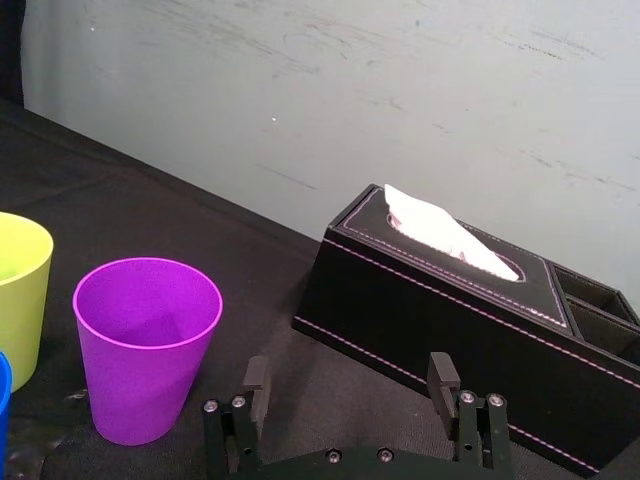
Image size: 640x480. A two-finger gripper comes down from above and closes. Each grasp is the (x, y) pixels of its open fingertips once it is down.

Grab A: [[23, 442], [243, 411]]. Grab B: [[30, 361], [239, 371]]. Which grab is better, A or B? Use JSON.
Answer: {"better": "B", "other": "slips"}

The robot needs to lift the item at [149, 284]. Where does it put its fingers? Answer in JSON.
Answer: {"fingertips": [[46, 341], [234, 345]]}

